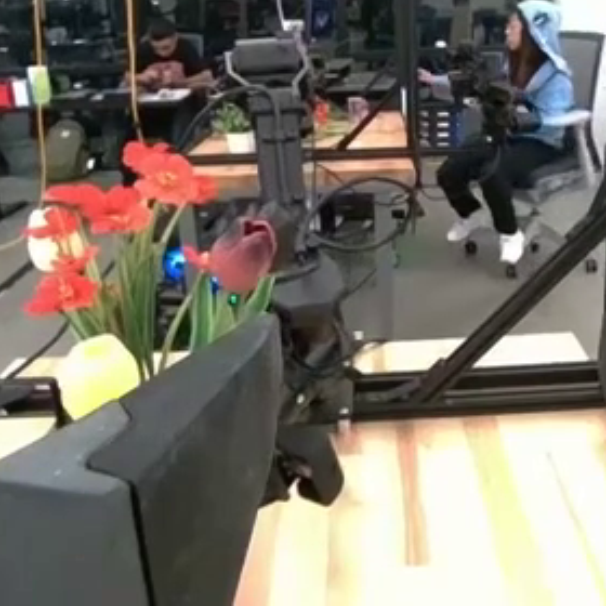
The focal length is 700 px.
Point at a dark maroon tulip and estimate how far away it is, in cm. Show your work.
Pixel: (245, 247)
Edge pixels: (219, 281), (271, 229)
Span in pixels = √((271 - 219)² + (281 - 229)²) = 74 px
Actual span ≈ 4.3 cm
Depth = focal length · actual span / span in pixels = 700 · 4.3 / 74 = 40.7 cm
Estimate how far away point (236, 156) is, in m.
2.138
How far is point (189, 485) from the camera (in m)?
0.068
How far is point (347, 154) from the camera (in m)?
2.122
